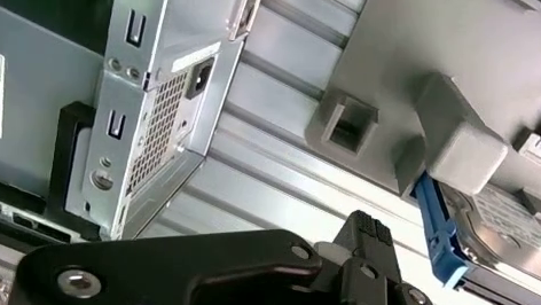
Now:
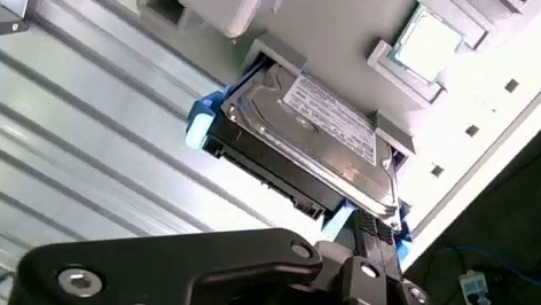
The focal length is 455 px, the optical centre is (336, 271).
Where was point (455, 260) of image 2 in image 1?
hidden
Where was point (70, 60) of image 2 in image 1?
[239, 180]
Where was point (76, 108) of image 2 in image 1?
[242, 218]
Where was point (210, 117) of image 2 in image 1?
[465, 267]
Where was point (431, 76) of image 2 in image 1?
out of view
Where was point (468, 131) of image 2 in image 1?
out of view
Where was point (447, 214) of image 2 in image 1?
out of view
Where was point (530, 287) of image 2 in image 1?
out of view
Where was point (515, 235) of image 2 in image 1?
out of view
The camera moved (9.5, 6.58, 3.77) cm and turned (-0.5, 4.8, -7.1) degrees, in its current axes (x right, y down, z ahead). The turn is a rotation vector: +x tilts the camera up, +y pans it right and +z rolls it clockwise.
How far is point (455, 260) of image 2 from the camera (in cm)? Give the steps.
Match in image 1: hidden, so can't triangulate
Depth ≈ 136.7 cm
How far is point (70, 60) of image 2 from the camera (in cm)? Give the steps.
Match in image 1: (239, 180)
Lens distortion: small
Without the rotation = (239, 180) rotated by (0.5, -4.8, 7.1) degrees = (211, 160)
Parallax in x = 211 - 70 = 141 px
Pixels from centre = 211 - 336 = -125 px
Depth = (focal length · move right - pixels from centre · move ahead) / parallax = (455 · 9.5 - (-125) · 3.77) / 141 = (4322.5 - (-471.25)) / 141 = 4793.75 / 141 = 34.0 cm
